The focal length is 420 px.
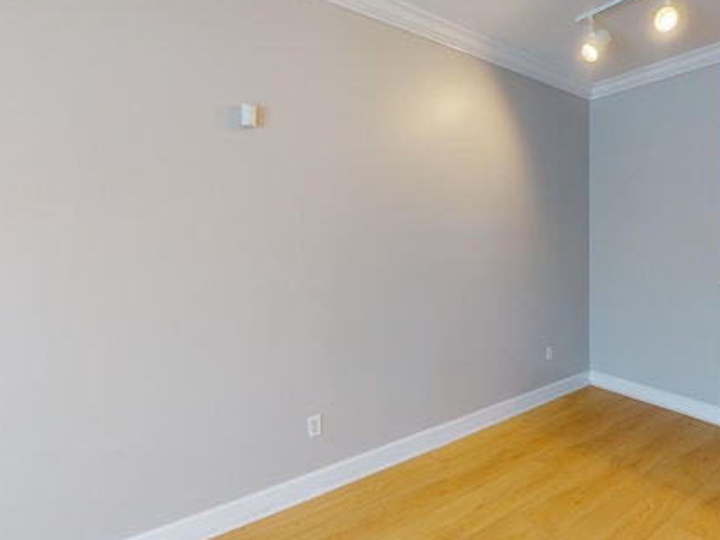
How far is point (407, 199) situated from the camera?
248 centimetres

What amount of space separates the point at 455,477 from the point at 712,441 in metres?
1.76

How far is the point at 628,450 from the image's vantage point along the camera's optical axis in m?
2.47

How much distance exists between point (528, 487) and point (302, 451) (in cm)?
122

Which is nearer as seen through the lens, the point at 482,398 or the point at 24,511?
the point at 24,511

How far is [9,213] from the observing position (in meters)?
1.61

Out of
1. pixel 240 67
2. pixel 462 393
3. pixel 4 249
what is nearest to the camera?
pixel 4 249

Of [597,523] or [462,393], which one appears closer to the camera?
[597,523]

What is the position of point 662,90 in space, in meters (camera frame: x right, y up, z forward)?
(2.29, 1.36, 2.95)

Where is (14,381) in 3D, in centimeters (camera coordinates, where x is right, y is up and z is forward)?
(-121, -39, 163)

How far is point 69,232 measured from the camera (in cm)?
169

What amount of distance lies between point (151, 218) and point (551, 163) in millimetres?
2832

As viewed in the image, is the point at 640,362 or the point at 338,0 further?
the point at 640,362

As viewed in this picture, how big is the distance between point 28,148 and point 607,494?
2965mm

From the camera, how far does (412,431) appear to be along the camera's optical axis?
255 centimetres

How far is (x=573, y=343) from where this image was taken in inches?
135

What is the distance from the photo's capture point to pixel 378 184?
2.36m

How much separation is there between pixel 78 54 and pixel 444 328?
221 centimetres

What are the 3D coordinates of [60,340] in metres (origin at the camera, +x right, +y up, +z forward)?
(-1.09, -0.26, 1.68)

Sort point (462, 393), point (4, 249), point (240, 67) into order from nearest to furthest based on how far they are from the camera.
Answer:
point (4, 249), point (240, 67), point (462, 393)

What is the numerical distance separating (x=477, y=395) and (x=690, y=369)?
1.65 metres

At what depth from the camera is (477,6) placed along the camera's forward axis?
232 centimetres

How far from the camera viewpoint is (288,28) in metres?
2.07
